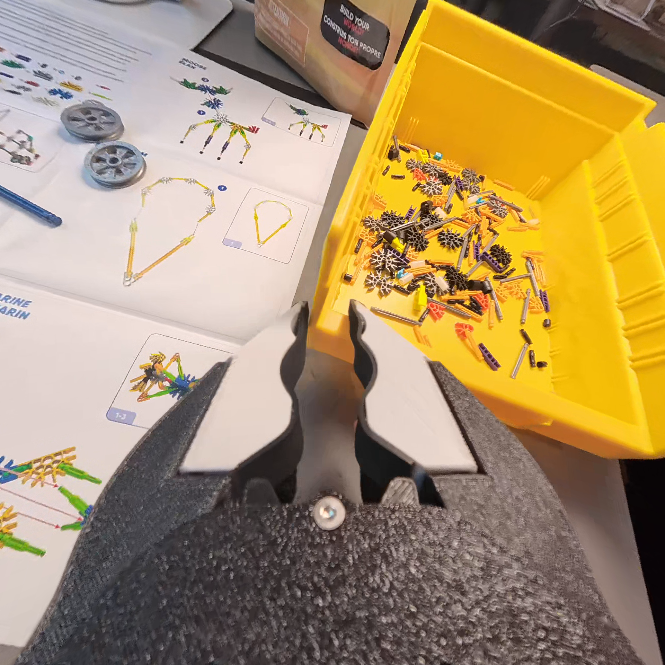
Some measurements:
Query: Is point (220,139) nearer than 470 mm to the camera or not? Answer in JSON.
Result: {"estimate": true}
Query: Work out whether point (333,319) or point (456,331) is the more distant one. Answer in JSON.
Result: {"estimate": "point (456,331)"}
Query: what is distance of point (14,641) to the camera
(in millimetres) Answer in JSON.
Result: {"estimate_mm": 110}
Query: Check whether the distance from the camera to point (485,105) exceeds 100 mm. Answer in JSON.
Result: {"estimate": true}
Query: Tell me the distance between the camera and point (519,435). (in millimetres) Answer in JSON.
Result: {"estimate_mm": 197}
Query: How much distance separates the camera from point (41,35)? (in millimetres) Answer in JSON.
Result: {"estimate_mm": 251}
Query: Give me the direct distance from point (456,331) to point (333,319). (in millimetres) Answer in JSON.
Result: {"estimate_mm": 121}
